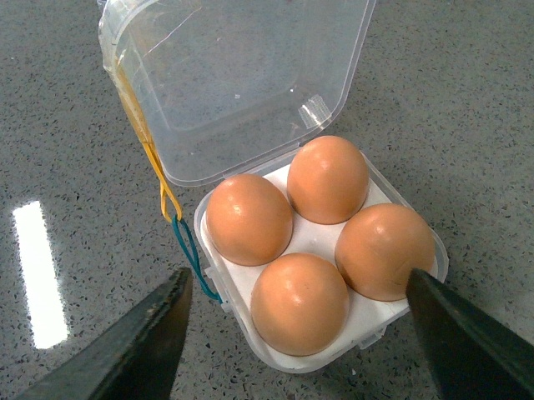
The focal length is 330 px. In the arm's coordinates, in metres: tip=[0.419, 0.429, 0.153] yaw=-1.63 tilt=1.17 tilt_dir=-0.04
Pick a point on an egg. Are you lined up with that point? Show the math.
Egg: at (299, 304)
Going straight down, the gripper lands at: (291, 314)
Offset right in the image ≈ 0.004 m
Offset up in the image ≈ 0.004 m
Image right, in the arm's axes = (cos(yaw), sin(yaw)) = (cos(-1.63), sin(-1.63)) = (-0.059, -0.998)
Image up, in the arm's axes = (-sin(yaw), cos(yaw)) = (0.998, -0.059)
Move = offset right · image right + offset up · image up = 0.004 · (-0.059, -0.998) + 0.004 · (0.998, -0.059) = (0.004, -0.004) m
Goal = tip + move = (0.419, 0.429) + (0.004, -0.004) = (0.423, 0.425) m
Distance to move = √(0.004² + (-0.004)²) = 0.006 m
Lined up (within 0.02 m)? 0.006 < 0.02, so yes
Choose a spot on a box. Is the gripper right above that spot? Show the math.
Box: at (367, 329)
Going straight down, the gripper lands at: (291, 314)
Offset right in the image ≈ 0.033 m
Offset up in the image ≈ 0.001 m
Image right, in the arm's axes = (cos(yaw), sin(yaw)) = (cos(-1.63), sin(-1.63)) = (-0.059, -0.998)
Image up, in the arm's axes = (-sin(yaw), cos(yaw)) = (0.998, -0.059)
Move = offset right · image right + offset up · image up = 0.033 · (-0.059, -0.998) + 0.001 · (0.998, -0.059) = (-0.001, -0.033) m
Goal = tip + move = (0.419, 0.429) + (-0.001, -0.033) = (0.418, 0.396) m
Distance to move = √((-0.001)² + (-0.033)²) = 0.033 m
Lined up (within 0.02 m)? 0.033 ≥ 0.02, so no
